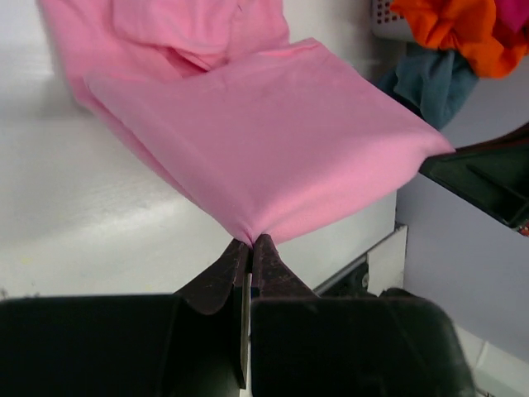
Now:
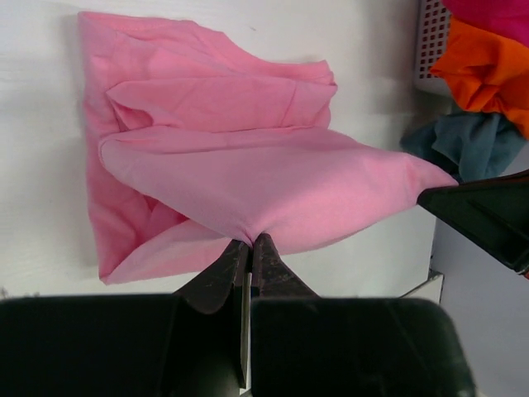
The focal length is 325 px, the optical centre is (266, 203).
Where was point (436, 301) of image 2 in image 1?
[403, 251]
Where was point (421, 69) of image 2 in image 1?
[379, 14]
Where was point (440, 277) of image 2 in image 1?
[404, 228]
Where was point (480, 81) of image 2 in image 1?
[437, 15]
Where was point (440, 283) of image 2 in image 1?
[404, 234]
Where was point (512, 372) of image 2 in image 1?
[472, 305]
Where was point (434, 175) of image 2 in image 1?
moved
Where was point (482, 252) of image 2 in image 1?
[441, 199]
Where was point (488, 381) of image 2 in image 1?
[452, 318]
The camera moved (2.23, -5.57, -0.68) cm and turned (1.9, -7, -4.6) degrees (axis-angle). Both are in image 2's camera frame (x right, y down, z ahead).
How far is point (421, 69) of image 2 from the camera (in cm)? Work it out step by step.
In image 1: (379, 14)
Lens distortion: small
With the camera's turn undone = (379, 14) rotated by (-1.9, 7, 4.6) degrees = (438, 30)
Disparity in y = 30 - 69 = -39 px
Pixels from centre = 30 - 203 = -173 px
Depth = (focal length · move down - pixels from centre · move ahead) / disparity = (325 · (-5.57) - (-173) · (-0.68)) / (-39) = (-1810.25 - 117.64) / (-39) = -1927.89 / (-39) = 49.4 cm
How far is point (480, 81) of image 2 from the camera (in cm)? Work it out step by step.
In image 1: (437, 15)
Lens distortion: small
With the camera's turn undone = (437, 15) rotated by (-1.9, 7, 4.6) degrees = (503, 32)
Disparity in y = 32 - 81 = -49 px
Pixels from centre = 32 - 203 = -171 px
Depth = (focal length · move down - pixels from centre · move ahead) / disparity = (325 · (-5.57) - (-171) · (-0.68)) / (-49) = (-1810.25 - 116.28) / (-49) = -1926.53 / (-49) = 39.3 cm
